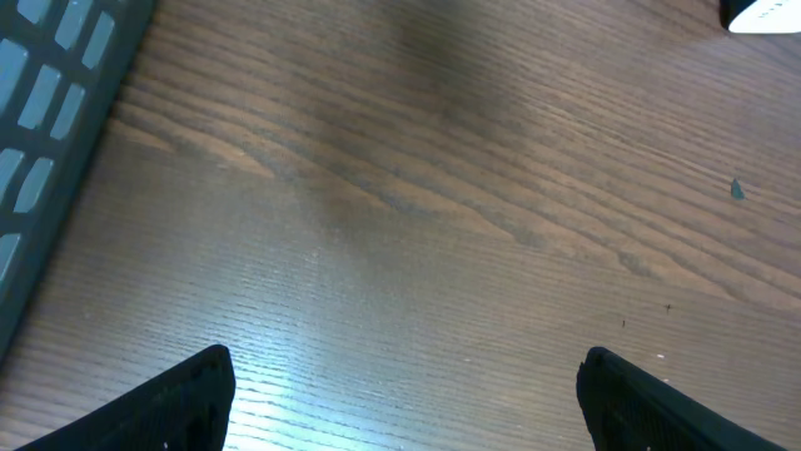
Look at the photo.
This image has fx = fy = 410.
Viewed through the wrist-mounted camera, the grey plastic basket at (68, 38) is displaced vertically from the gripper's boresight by 6.9 cm up.
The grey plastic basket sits 16.6 cm from the camera.
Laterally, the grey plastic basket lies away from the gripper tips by 13.8 cm left.
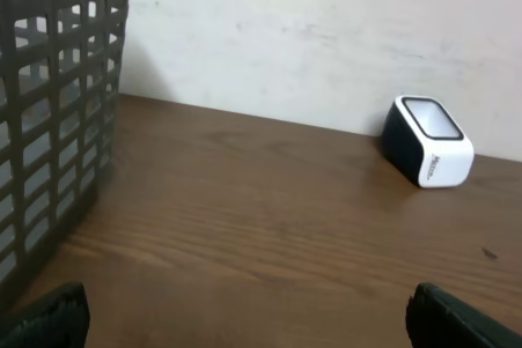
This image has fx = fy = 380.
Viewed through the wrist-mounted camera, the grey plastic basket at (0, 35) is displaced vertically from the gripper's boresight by 5.4 cm up.
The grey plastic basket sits 16.1 cm from the camera.
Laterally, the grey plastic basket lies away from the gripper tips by 10.5 cm left.
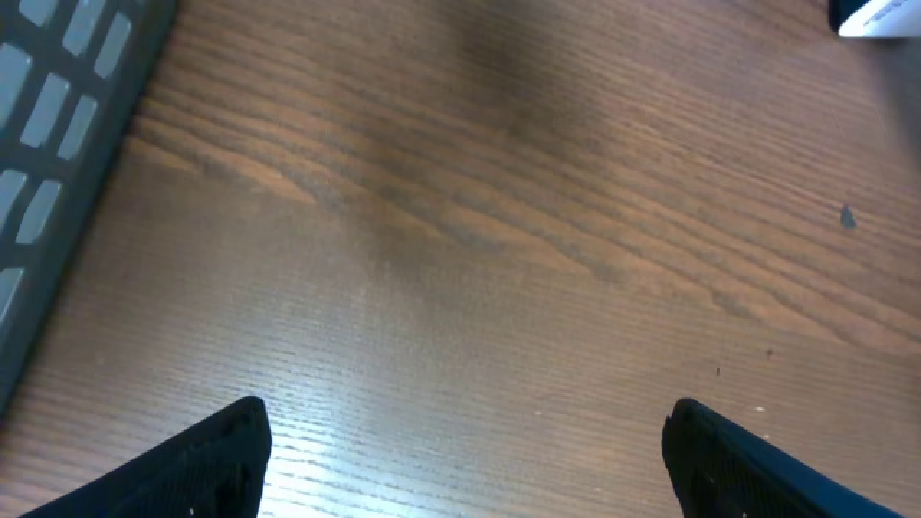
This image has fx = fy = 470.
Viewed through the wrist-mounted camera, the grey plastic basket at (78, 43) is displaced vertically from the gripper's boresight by 6.9 cm up.
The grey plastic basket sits 16.6 cm from the camera.
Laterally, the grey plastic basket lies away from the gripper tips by 13.8 cm left.
